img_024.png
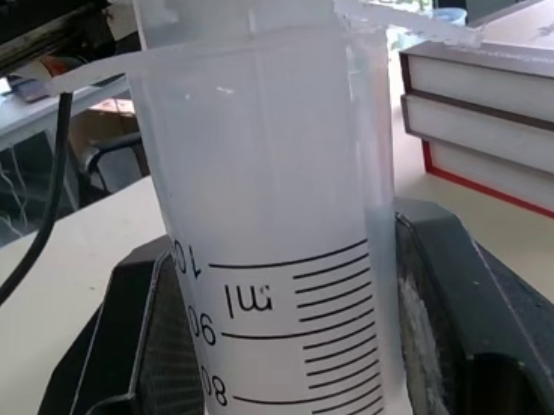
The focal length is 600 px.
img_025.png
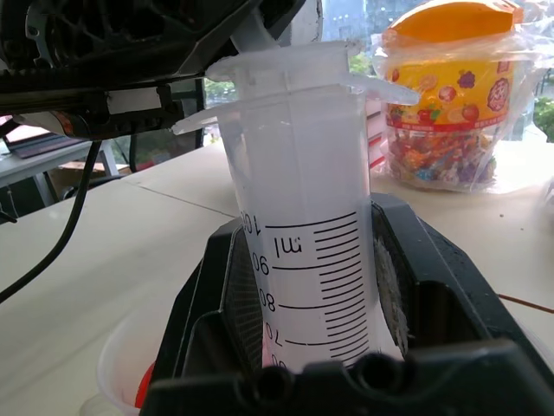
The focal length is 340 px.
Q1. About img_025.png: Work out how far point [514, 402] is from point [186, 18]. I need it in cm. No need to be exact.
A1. That's roughly 9 cm.

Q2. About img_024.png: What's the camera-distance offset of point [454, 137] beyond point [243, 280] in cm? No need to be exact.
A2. It's 39 cm deeper.

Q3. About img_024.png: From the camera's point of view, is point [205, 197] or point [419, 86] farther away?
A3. Farther: point [419, 86]

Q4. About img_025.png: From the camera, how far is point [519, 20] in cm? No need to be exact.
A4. Roughly 33 cm from the viewpoint.

